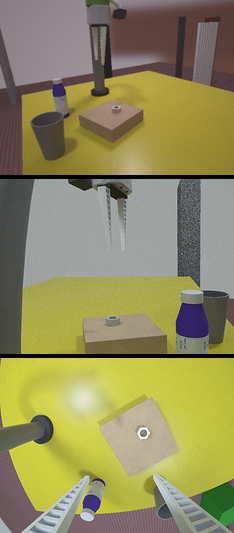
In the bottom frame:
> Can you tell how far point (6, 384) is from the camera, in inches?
about 11.3 in
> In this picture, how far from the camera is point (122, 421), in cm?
about 26.8 cm
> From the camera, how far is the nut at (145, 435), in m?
about 0.262 m
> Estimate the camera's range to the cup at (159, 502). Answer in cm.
about 26.9 cm
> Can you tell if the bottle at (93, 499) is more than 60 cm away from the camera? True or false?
false
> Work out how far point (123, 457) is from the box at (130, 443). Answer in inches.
about 1.5 in
